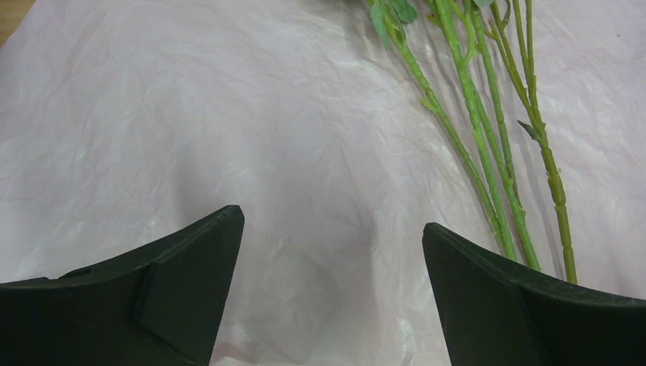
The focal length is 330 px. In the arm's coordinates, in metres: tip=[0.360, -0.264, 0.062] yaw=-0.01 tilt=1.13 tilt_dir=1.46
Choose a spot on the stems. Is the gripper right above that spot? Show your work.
Stems: pixel (487, 152)
Spot straight below the gripper: (314, 234)
Error right in the picture ~ 0.118 m
Error up in the picture ~ 0.059 m
Picture right, in the arm's axes = (cos(yaw), sin(yaw)) = (cos(-0.01), sin(-0.01)) = (1.000, -0.010)
Picture up, in the arm's axes = (-sin(yaw), cos(yaw)) = (0.010, 1.000)
Move = error right * picture right + error up * picture up = 0.118 * (1.000, -0.010) + 0.059 * (0.010, 1.000) = (0.119, 0.058) m
Goal = tip + move = (0.360, -0.264) + (0.119, 0.058) = (0.479, -0.206) m
Distance to move = sqrt(0.119**2 + 0.058**2) = 0.132 m
Lined up (within 0.02 m)? 0.132 >= 0.02, so no
